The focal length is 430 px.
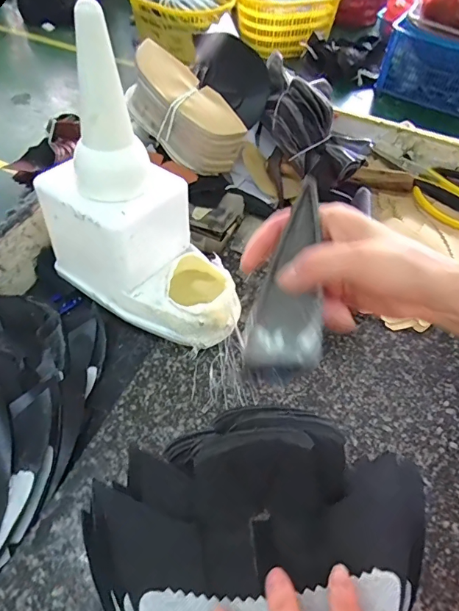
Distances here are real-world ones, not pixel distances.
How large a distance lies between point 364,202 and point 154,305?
0.305 m

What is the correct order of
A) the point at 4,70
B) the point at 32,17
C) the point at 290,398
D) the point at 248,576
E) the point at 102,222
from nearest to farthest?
1. the point at 248,576
2. the point at 102,222
3. the point at 290,398
4. the point at 4,70
5. the point at 32,17

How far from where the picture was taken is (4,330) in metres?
0.435

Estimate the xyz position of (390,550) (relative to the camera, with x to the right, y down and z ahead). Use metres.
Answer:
(0.098, 0.150, 0.257)

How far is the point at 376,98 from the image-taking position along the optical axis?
6.877ft

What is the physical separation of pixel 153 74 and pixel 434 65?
1.872 meters

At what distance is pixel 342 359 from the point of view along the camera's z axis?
1.466ft

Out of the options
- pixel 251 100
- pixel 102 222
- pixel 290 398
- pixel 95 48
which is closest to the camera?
pixel 95 48

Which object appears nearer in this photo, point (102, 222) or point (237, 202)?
point (102, 222)

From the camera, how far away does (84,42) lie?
324mm

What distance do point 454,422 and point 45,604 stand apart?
0.379 meters

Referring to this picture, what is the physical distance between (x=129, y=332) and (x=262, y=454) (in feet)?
0.798

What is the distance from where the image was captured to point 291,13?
2.005m

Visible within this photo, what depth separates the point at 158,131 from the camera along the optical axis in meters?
0.552

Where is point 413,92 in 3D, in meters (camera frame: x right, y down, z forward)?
(0.848, -0.980, 2.059)

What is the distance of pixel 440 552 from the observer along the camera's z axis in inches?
13.31

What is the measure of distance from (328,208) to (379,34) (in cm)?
240.5

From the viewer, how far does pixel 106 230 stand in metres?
0.381

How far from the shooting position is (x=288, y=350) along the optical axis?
279 millimetres

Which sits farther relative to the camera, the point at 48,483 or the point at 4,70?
the point at 4,70

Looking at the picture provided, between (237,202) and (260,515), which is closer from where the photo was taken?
(260,515)

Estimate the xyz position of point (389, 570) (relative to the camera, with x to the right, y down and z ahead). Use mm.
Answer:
(95, 158, 251)

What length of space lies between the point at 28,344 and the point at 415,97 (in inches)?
85.71
